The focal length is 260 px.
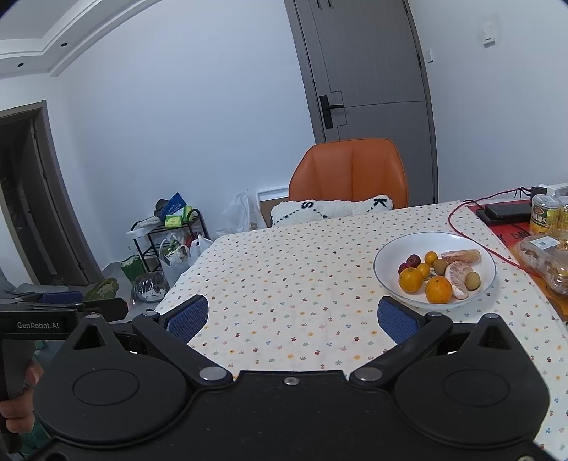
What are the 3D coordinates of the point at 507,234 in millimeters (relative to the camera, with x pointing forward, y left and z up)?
(440, -477, 0)

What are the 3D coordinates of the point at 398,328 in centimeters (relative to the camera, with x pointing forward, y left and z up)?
(10.4, -4.7, -4.1)

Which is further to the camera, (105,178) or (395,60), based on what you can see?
(105,178)

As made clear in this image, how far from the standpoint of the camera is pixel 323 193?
1039 mm

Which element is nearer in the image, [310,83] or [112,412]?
[112,412]

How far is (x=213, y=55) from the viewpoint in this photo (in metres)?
1.52

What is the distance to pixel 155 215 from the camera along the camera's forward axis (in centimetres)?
198.1

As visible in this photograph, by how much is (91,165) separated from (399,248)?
2654 mm

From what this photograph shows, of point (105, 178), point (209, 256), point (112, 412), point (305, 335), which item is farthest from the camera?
point (105, 178)

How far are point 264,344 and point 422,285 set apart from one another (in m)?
0.26

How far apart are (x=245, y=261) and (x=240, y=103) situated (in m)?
1.49

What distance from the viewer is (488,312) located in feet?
0.96

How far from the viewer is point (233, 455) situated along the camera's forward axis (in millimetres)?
33

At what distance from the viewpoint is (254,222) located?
1.82 metres

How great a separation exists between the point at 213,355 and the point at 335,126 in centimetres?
168.5

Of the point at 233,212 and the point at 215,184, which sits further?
the point at 215,184

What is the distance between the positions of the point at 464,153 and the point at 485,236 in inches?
43.82

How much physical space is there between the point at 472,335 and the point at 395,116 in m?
1.90

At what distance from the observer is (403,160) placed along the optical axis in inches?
68.69

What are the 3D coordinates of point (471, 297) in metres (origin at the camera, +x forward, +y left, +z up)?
(0.289, -0.243, -0.085)

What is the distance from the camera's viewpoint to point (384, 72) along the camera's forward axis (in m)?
1.49

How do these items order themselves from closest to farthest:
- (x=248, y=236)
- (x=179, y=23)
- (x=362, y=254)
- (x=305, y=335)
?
(x=305, y=335) → (x=362, y=254) → (x=248, y=236) → (x=179, y=23)

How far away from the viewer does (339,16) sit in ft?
4.37
